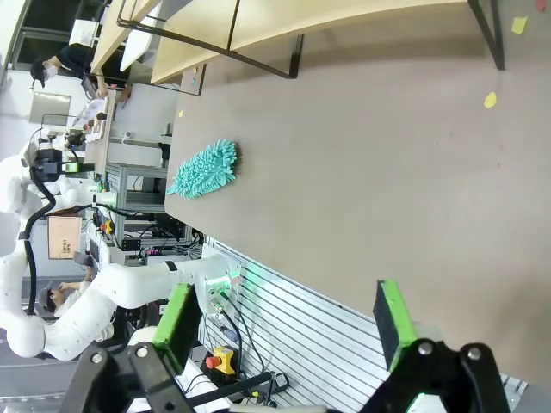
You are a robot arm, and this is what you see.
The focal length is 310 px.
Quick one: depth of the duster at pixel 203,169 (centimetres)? 78.8 centimetres
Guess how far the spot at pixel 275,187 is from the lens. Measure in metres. 0.629 metres
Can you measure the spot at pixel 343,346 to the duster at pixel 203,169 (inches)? 22.0 inches
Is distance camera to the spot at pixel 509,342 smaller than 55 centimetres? Yes
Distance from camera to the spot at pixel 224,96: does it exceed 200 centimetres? No
